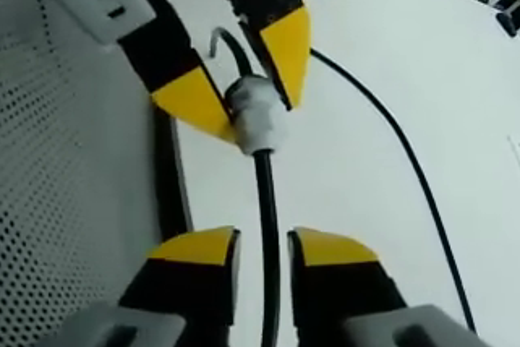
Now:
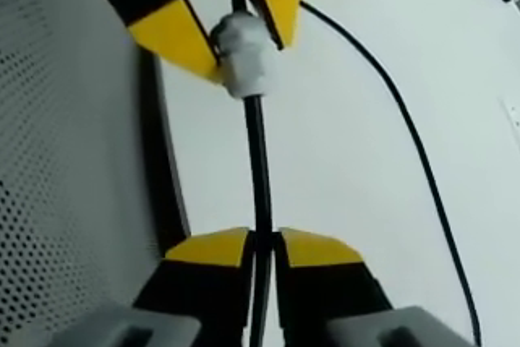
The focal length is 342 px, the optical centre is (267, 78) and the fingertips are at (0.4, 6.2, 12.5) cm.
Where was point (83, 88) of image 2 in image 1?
[100, 126]
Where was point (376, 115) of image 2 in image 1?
[380, 156]
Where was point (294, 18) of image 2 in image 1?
[301, 82]
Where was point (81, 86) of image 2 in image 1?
[98, 125]
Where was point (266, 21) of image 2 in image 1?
[275, 84]
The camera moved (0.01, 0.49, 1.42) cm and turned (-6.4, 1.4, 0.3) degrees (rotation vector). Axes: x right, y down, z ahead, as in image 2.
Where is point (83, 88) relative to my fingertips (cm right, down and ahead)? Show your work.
Match in image 1: (100, 126)
Lens distortion: too large to triangulate
Depth ≈ 24.5 cm
Right of the camera ≈ -14.7 cm
Down from the camera ≈ 0.8 cm
From the fingertips = (right, down, depth) − fingertips = (-14.7, 0.8, 24.5) − (0.4, 6.2, 12.5) = (-15.1, -5.4, 12.0) cm
Between the fingers? no
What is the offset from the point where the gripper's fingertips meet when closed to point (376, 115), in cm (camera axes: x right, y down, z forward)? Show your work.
Match in image 1: (380, 156)
Lens distortion: small
Without the rotation = (380, 156) rotated by (6.4, -1.4, -0.3) degrees = (369, 116)
Disparity in x = 369 − 376 = -7 px, too small to triangulate
Depth ≈ 36.2 cm
Right of the camera ≈ 12.0 cm
Down from the camera ≈ 4.1 cm
From the fingertips = (right, down, depth) − fingertips = (12.0, 4.1, 36.2) − (0.4, 6.2, 12.5) = (11.6, -2.1, 23.7) cm
Between the fingers? no
